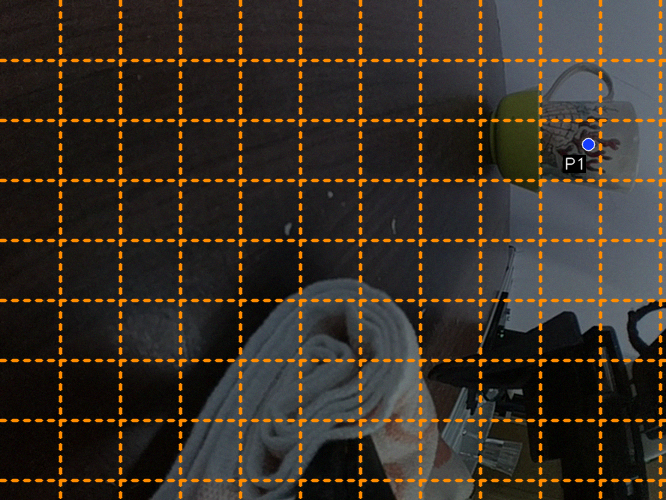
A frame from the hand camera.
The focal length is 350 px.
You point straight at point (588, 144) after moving 9 in right and 3 in up.
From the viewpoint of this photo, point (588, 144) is 10 in away.
